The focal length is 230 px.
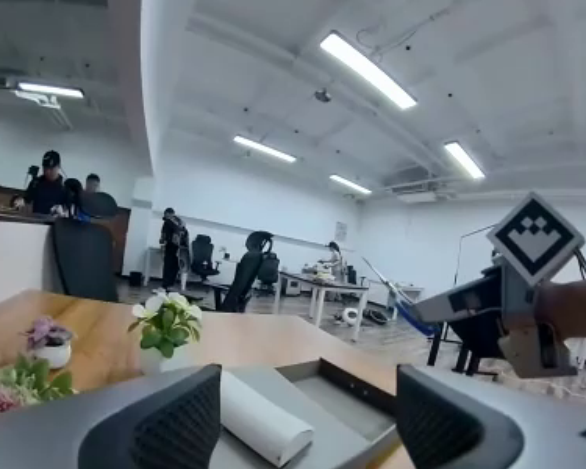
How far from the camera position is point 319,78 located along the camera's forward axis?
297.7 cm

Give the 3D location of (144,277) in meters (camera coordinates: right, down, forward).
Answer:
(-2.881, 0.787, 4.144)

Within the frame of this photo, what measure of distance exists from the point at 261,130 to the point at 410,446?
516.0 cm

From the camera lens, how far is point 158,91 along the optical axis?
2390 mm

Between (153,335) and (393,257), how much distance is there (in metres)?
5.826

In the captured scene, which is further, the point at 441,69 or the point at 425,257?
the point at 425,257

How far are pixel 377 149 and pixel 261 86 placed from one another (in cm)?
260.5

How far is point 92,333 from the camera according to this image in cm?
41.4

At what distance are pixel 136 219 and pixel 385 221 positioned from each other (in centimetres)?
570.4

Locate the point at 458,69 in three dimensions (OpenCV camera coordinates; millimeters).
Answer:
(2068, -2176, 2325)

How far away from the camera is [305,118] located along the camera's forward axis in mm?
4091

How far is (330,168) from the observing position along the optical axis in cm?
581.0

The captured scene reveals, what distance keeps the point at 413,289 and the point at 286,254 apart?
3120 millimetres

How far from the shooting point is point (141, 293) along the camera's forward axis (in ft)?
11.282

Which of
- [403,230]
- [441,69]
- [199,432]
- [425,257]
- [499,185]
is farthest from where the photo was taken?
[403,230]

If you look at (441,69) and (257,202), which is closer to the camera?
(441,69)

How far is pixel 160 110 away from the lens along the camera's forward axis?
2900 millimetres

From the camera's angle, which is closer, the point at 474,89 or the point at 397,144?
the point at 474,89

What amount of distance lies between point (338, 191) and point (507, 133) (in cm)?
418.7

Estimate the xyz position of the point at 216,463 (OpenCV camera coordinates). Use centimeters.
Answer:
(-7.3, 20.4, 15.3)

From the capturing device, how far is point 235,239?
5.352 meters

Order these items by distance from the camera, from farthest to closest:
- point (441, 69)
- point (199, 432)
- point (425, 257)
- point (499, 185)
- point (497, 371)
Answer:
point (425, 257)
point (499, 185)
point (441, 69)
point (497, 371)
point (199, 432)

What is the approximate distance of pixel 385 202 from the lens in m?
6.011
